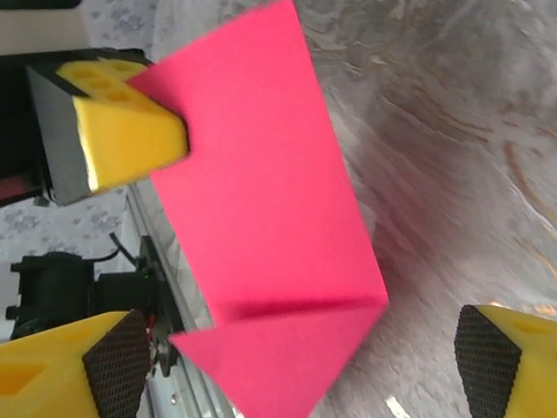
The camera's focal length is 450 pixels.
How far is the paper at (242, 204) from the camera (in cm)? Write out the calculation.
Real size ≈ 14.5 cm
Opposite edges: (191, 44), (309, 411)
Size in pixels = √((309 − 191)² + (411 − 44)²) = 386 px
Distance = focal length × real size ÷ size in pixels = 450 × 14.5 ÷ 386 = 16.9 cm
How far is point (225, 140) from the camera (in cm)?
15.5
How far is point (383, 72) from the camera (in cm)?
19.5
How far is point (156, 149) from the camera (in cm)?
16.3
